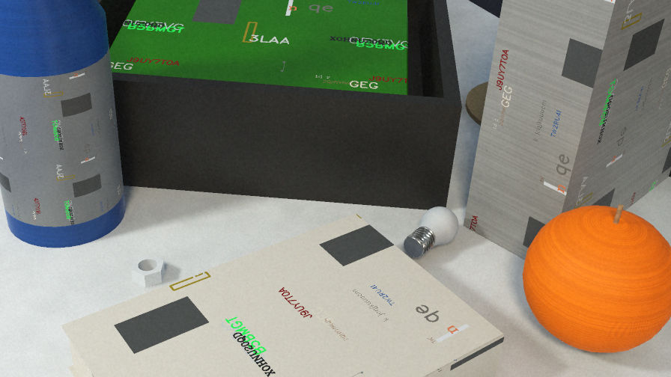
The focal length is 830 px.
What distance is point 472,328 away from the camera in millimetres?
395

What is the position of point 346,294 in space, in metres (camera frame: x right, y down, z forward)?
(0.005, 0.053, 0.411)

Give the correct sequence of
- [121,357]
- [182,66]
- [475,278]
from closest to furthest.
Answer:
1. [121,357]
2. [475,278]
3. [182,66]

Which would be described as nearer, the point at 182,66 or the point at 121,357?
the point at 121,357

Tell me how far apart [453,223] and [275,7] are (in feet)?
0.73

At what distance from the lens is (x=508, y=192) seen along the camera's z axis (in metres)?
0.48

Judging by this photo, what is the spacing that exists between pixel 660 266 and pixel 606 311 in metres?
0.03

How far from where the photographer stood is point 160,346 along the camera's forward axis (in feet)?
1.23

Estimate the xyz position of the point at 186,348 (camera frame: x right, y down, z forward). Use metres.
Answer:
(-0.068, 0.072, 0.374)

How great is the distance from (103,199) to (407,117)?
183mm

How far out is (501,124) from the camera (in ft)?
1.52

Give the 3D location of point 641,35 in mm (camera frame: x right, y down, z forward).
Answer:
(159, -80, 430)

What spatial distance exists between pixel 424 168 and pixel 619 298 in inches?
6.30

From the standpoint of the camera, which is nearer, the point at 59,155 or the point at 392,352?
the point at 392,352

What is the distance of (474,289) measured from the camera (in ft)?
1.52

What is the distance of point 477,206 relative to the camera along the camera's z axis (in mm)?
498

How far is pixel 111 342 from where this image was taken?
374mm

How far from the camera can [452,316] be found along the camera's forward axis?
401mm

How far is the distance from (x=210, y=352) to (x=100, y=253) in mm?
131

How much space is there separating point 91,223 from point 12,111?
0.266 ft

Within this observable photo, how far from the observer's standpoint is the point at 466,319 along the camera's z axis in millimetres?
401

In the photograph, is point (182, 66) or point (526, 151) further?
point (182, 66)

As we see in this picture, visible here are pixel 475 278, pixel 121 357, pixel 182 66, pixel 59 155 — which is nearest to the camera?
pixel 121 357
